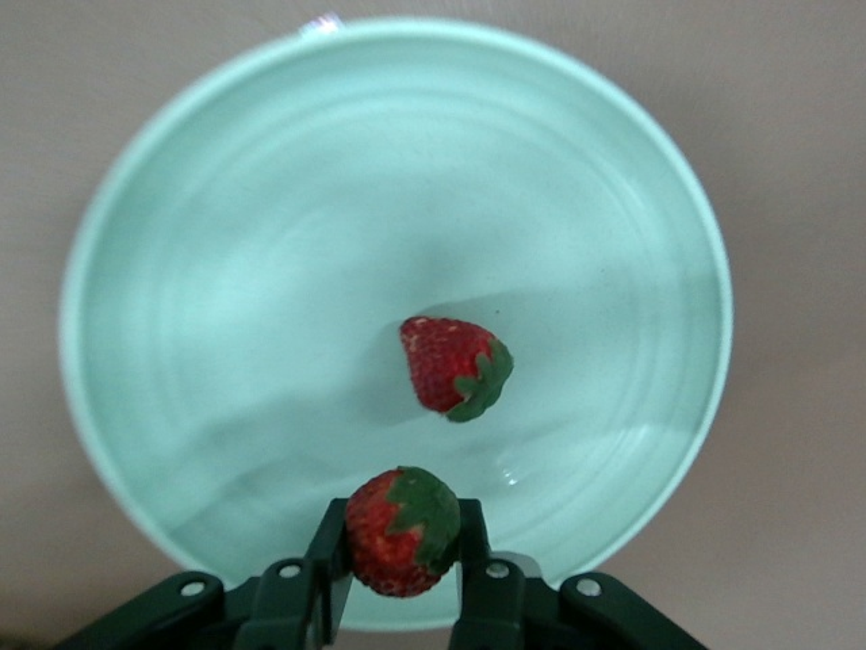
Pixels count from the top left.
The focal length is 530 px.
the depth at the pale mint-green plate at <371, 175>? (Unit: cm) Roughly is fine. 16cm.
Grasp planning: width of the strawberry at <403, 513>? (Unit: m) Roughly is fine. 0.03m.
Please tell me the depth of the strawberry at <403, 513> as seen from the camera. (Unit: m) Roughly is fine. 0.14m.
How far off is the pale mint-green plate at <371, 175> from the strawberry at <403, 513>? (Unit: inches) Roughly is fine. 4in.
